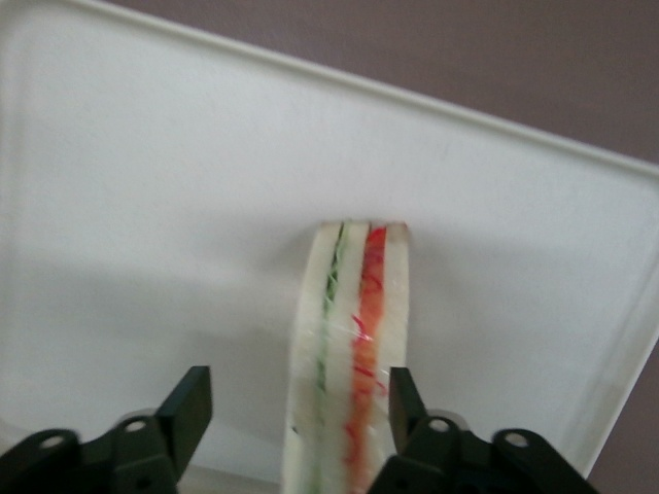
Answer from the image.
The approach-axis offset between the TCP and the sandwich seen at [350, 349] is 0.7 cm.
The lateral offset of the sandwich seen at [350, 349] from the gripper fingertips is 2.0 cm to the right.
